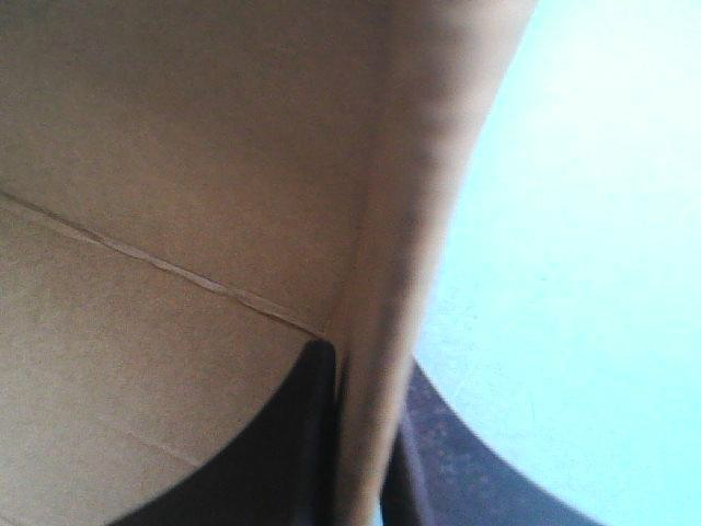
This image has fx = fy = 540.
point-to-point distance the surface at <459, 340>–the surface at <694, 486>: 10 centimeters
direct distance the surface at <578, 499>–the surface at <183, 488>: 17 centimeters
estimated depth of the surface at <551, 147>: 28 centimeters
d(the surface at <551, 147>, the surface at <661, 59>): 11 centimeters
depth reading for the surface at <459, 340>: 22 centimeters
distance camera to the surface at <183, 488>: 7 centimeters
